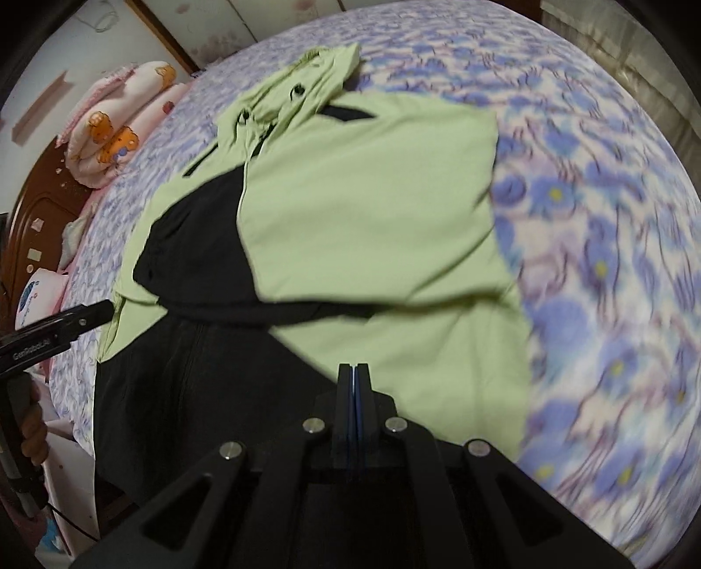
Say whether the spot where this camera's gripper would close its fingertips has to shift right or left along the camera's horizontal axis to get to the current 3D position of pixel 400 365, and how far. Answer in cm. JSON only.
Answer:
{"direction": "right", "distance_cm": 3.0}

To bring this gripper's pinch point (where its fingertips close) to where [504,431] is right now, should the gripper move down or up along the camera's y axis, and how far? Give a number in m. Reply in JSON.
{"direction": "down", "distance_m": 0.044}

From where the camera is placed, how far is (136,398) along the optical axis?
0.779ft

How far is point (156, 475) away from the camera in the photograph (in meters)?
0.19

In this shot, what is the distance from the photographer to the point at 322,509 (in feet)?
0.48

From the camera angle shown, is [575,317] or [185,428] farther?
[185,428]

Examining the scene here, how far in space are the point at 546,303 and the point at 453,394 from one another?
3.61 inches

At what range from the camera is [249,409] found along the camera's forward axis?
0.619ft

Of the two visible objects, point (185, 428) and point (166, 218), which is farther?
point (166, 218)

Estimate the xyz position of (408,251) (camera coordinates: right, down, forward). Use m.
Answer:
(0.040, -0.035, 0.181)

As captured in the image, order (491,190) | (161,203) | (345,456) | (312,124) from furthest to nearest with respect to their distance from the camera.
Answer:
(161,203), (312,124), (491,190), (345,456)

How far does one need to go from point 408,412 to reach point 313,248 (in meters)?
0.14

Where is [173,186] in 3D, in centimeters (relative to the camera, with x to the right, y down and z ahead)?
(-30.3, -19.6, 35.0)

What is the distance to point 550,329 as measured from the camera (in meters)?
0.15

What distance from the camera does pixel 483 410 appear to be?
14.1cm

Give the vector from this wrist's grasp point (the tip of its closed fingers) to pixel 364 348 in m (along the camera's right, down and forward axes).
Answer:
(0.007, -0.005, 0.047)

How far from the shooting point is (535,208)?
0.558 feet

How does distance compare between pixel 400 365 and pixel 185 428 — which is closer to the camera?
pixel 400 365

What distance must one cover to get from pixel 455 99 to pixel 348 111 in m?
0.13

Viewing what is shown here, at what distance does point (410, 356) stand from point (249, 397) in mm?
128

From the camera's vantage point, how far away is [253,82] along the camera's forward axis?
46.8cm

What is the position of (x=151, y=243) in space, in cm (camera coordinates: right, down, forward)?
(-29.1, -8.5, 30.4)

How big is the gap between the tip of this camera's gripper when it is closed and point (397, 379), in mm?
47

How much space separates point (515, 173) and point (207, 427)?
1.150 ft

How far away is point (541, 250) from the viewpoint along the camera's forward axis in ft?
0.53

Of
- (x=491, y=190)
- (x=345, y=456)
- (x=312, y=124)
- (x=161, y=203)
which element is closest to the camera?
(x=345, y=456)

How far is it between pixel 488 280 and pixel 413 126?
178 millimetres
